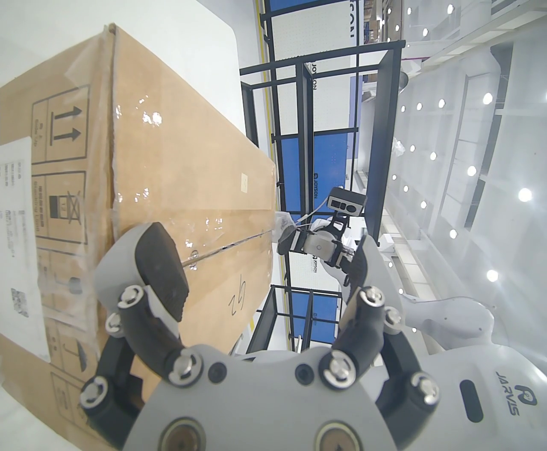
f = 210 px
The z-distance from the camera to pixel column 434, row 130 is 453 cm.
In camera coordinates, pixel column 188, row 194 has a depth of 15 cm.
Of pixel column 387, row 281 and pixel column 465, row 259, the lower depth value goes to pixel column 387, row 281.
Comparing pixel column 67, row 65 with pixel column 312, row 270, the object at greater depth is pixel column 312, row 270.
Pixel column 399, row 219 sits 578 cm from the camera.
